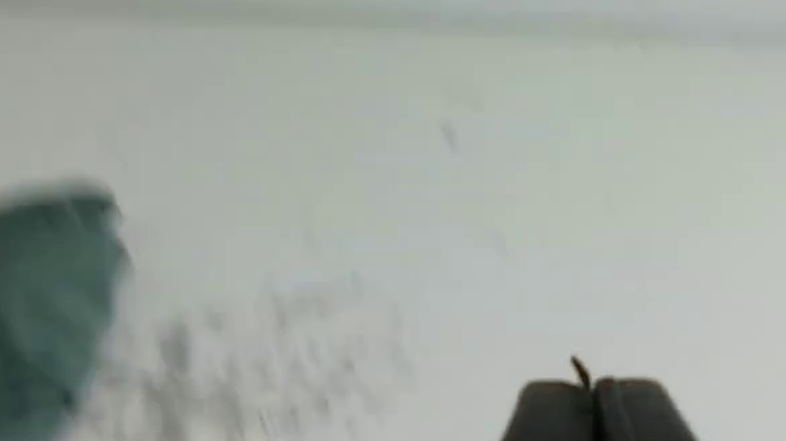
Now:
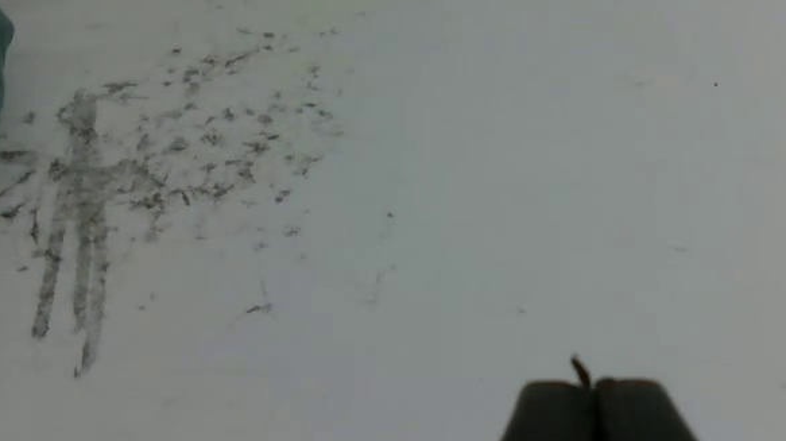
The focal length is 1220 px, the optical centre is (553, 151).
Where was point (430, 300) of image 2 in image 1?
out of view
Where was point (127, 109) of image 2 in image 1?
[220, 338]
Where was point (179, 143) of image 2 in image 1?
[265, 372]
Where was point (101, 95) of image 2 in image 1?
[198, 323]
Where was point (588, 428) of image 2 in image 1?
on the gripper
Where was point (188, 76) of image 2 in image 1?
[278, 312]
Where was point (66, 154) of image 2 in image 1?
[160, 374]
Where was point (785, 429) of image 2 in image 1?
out of view
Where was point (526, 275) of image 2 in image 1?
out of view
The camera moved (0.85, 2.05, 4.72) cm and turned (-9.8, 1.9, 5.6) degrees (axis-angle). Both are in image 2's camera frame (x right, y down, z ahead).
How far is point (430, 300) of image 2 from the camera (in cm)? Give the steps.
In image 1: out of view, so can't triangulate
Depth by eye: about 34.9 cm
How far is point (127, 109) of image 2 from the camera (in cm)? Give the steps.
In image 1: (220, 338)
Lens distortion: small
With the camera's turn undone = (220, 338) rotated by (9.8, -1.9, -5.6) degrees = (191, 162)
Parallax in x = 191 - 127 = 64 px
Pixels from centre = 191 - 553 = -362 px
Depth = (focal length * move right - pixels from centre * move ahead) / parallax = (1220 * 0.85 - (-362) * 4.72) / 64 = (1037 - (-1708.64)) / 64 = 2745.64 / 64 = 42.9 cm
